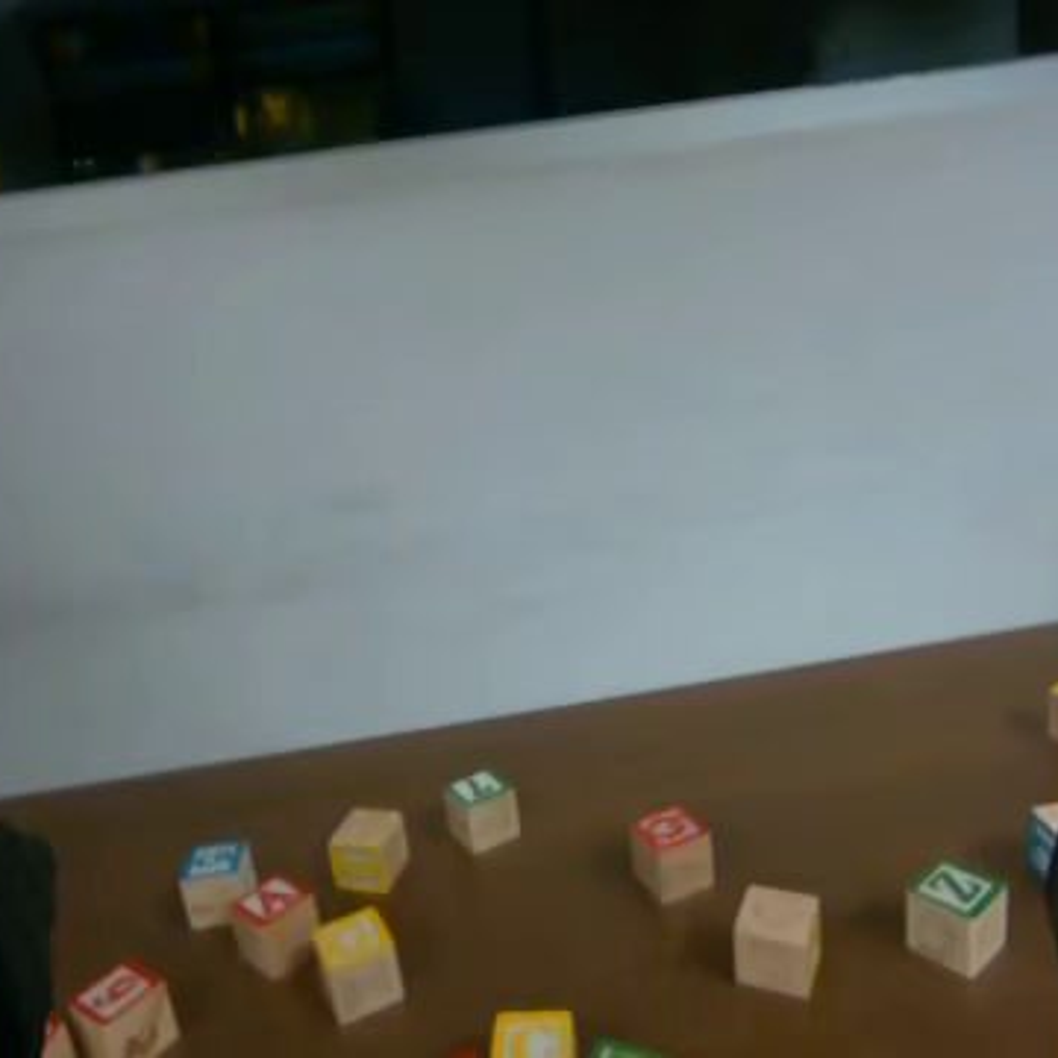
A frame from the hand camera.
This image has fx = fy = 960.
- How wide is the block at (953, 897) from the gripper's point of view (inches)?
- around 1.7 inches
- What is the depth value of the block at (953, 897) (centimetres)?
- around 40.2 centimetres
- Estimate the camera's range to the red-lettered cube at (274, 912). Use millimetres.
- around 451 millimetres
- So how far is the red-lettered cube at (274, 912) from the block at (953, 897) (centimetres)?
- around 30.5 centimetres
